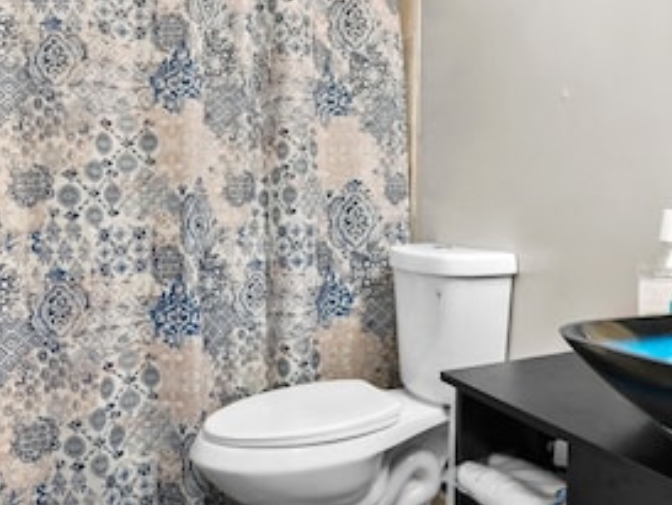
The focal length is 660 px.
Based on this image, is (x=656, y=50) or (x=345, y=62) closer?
(x=656, y=50)

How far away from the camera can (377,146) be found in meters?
2.11

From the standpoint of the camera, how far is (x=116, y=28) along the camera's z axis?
6.19 ft

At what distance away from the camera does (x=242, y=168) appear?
1.97 m

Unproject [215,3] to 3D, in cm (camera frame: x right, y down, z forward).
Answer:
(-32, -71, 193)

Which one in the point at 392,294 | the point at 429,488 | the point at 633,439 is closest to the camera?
the point at 633,439

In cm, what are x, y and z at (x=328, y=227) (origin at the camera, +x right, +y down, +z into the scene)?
(0, -8, 208)

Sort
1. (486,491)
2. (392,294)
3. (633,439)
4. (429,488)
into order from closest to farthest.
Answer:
(633,439) < (486,491) < (429,488) < (392,294)

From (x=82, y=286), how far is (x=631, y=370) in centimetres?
154

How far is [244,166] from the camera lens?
197cm

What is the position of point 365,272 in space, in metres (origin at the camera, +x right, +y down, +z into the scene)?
(0.11, 0.06, 2.12)

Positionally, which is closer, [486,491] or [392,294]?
[486,491]

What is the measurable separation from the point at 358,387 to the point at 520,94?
0.91 metres

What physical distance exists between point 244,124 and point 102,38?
1.36 ft

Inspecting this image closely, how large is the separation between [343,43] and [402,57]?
220 millimetres

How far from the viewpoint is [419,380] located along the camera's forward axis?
183 cm

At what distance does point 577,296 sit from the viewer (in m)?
1.44

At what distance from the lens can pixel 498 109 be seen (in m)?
1.72

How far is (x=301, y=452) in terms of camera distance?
60.9 inches

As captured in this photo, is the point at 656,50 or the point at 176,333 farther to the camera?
the point at 176,333

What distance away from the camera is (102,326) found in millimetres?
1907

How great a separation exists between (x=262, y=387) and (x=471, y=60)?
114cm

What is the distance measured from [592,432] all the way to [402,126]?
147 cm
